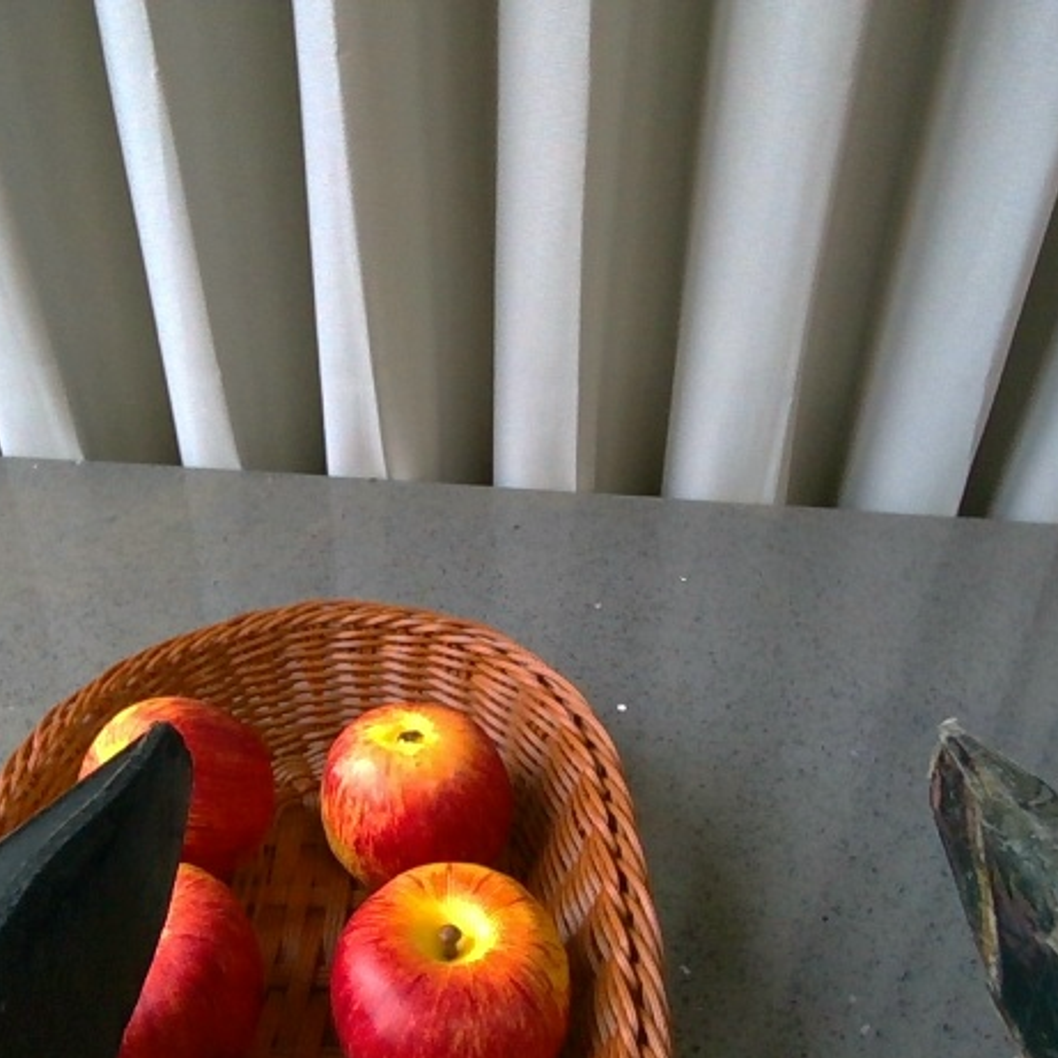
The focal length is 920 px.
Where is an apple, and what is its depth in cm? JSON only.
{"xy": [448, 981], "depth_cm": 25.1}
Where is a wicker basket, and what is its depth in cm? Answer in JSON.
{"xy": [299, 666], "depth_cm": 42.6}
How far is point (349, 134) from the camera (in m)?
0.539
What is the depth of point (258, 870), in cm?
36.5
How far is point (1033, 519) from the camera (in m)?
0.648
